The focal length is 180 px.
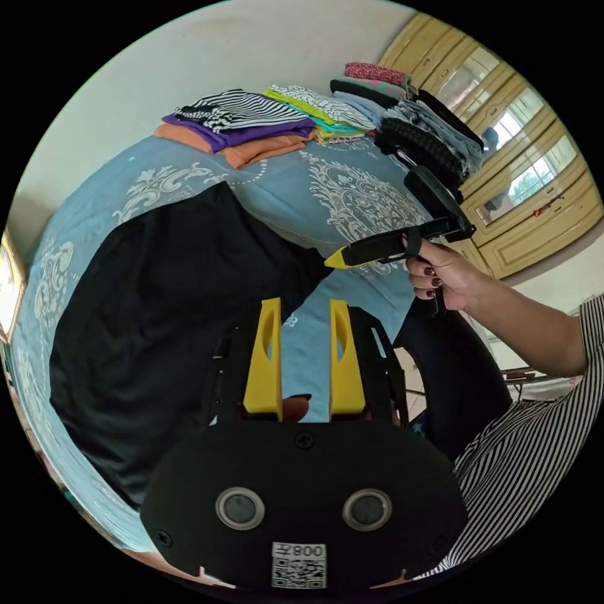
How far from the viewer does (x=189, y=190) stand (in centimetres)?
34.5

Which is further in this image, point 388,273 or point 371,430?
point 388,273

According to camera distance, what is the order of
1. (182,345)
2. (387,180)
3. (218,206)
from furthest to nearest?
(387,180), (218,206), (182,345)

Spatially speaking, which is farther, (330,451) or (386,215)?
(386,215)

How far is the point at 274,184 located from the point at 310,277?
308mm

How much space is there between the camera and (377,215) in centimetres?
47.3

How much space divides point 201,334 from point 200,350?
26 mm

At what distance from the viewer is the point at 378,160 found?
62.7 centimetres

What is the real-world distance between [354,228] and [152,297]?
0.485 m

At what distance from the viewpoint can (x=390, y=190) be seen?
21.69 inches

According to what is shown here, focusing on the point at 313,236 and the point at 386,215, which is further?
the point at 386,215

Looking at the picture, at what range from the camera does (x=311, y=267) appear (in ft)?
1.035

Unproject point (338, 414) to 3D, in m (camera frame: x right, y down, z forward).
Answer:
(0.014, 0.043, 0.062)

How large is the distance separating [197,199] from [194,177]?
0.464ft

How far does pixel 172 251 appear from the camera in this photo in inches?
10.94

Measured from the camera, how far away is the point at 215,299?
0.938ft

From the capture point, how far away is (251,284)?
30.4cm

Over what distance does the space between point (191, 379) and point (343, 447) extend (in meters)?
0.287

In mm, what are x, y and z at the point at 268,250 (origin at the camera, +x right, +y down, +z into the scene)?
(-63, -104, 308)

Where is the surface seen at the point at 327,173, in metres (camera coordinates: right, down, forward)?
(0.080, -0.440, 0.481)

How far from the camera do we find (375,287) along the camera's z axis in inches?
14.89

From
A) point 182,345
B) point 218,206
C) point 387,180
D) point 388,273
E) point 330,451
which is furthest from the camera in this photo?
point 387,180

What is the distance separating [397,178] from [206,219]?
0.819m
